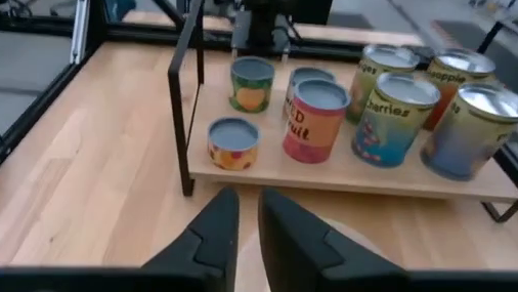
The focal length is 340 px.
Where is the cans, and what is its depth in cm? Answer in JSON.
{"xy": [314, 120], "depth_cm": 37.5}
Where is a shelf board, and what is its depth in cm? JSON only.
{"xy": [351, 179], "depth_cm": 40.2}
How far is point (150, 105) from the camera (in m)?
0.574
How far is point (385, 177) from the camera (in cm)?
40.7
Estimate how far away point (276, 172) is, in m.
0.405
